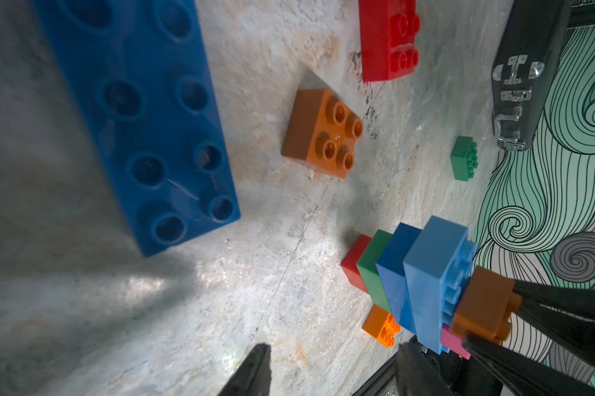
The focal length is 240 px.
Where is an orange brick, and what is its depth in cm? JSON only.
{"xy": [324, 131], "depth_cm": 11.3}
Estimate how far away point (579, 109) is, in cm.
60.4
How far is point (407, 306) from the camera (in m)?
0.161
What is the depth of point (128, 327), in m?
0.089
